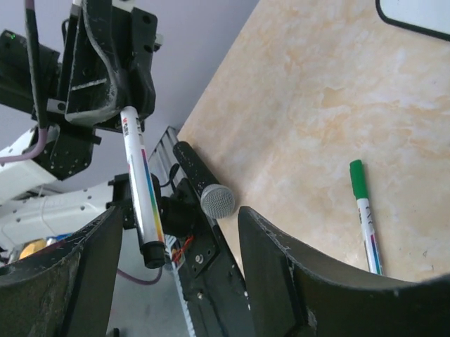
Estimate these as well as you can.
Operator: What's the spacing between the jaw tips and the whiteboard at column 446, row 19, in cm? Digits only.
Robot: 29
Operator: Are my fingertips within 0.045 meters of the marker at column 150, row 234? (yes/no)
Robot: Yes.
